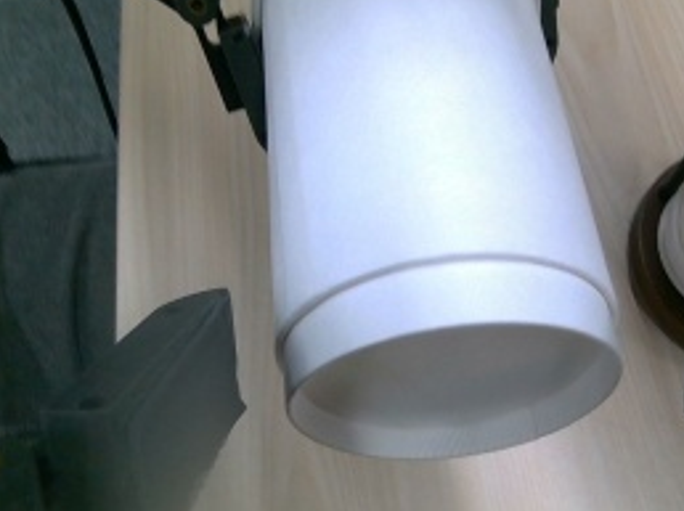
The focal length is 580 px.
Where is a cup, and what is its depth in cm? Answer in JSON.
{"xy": [433, 231], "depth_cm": 9.1}
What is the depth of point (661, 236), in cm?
24.4
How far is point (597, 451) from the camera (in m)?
0.230
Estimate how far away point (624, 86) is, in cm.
29.4
